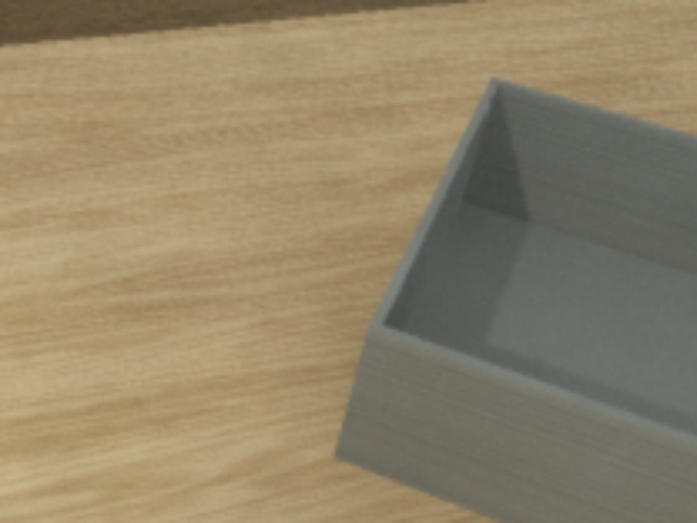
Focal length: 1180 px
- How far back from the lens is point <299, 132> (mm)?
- Approximately 598 mm.
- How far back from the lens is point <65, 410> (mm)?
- Approximately 433 mm.
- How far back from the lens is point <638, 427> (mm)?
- Approximately 387 mm.
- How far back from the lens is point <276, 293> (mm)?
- Approximately 504 mm.
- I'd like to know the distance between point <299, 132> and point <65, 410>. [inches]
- About 8.7 in apart.
